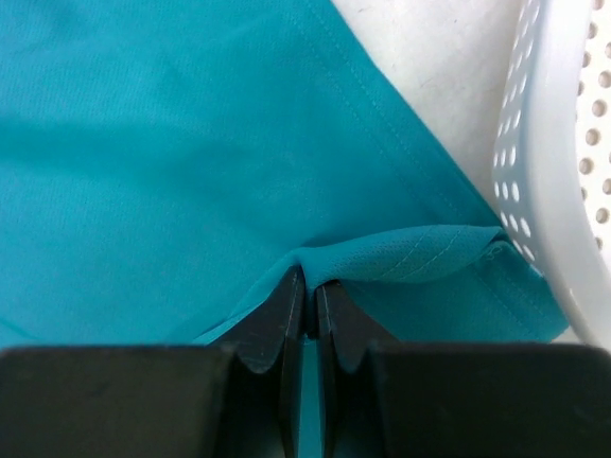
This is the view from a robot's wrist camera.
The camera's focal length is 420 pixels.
| more distant of the spot at (516, 310) / the spot at (552, 100) | the spot at (516, 310) |
| depth to the spot at (464, 59) | 7 inches |
| closest to lens, the spot at (440, 14) or the spot at (555, 212) | the spot at (555, 212) |
| distance camera to the spot at (215, 263) | 7 inches |
| the spot at (434, 177) distance from lens | 7 inches |
